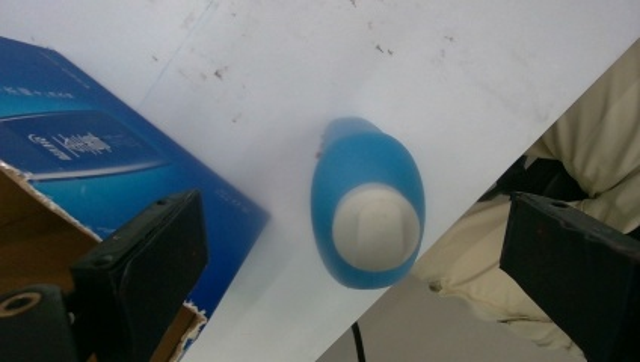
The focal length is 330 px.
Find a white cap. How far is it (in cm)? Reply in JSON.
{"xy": [376, 222], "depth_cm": 11.3}
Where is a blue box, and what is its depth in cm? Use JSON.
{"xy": [92, 160], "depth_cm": 19.4}
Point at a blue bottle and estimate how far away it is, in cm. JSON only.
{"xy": [367, 193], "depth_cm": 12.0}
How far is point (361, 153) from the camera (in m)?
0.139
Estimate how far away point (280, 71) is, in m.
0.295
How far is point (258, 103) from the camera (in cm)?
30.0
